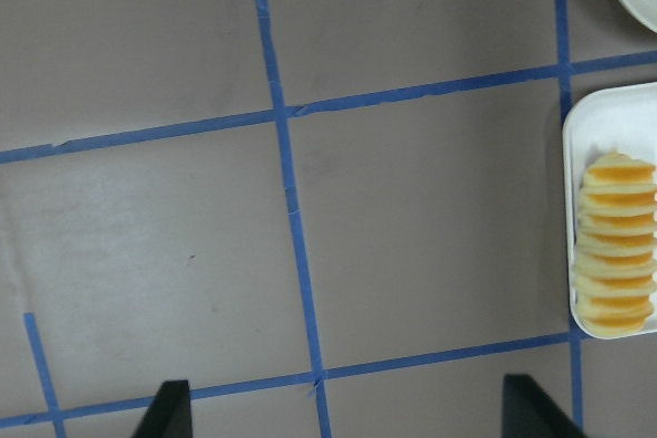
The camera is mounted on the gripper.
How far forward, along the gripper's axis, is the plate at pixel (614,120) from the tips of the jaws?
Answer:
11.1 inches
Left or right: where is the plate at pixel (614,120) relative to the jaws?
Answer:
right
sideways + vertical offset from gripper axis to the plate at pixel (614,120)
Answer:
right: 9.6 inches, up: 4.0 inches
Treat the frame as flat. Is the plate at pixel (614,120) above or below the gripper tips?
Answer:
above
